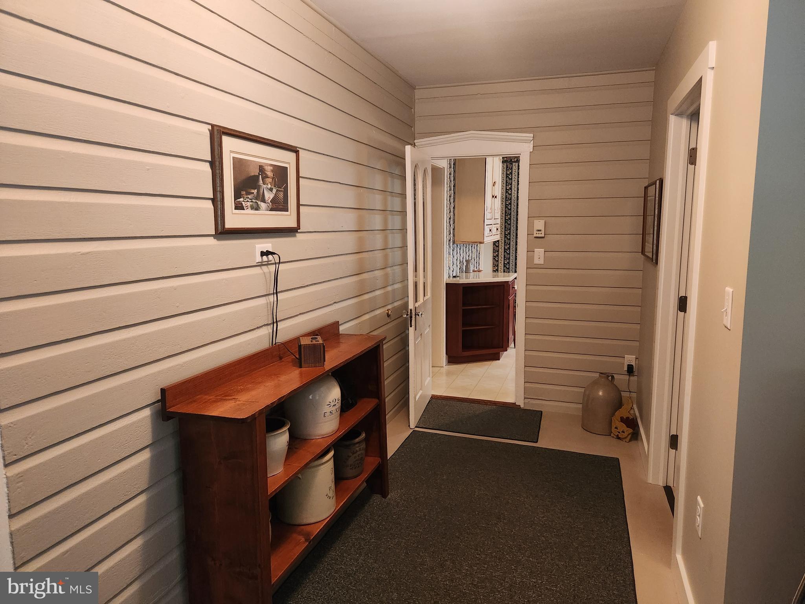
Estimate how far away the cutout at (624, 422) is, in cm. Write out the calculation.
Endpoints: (630, 398), (615, 438)
Actual span: about 29.2 cm
Apparent span = sqrt((630 - 615)^2 + (438 - 398)^2) = 43 px
Focal length: about 540 px
Distance from the camera = focal length * actual span / apparent span = 540 * 29.2 / 43 = 366.7 cm
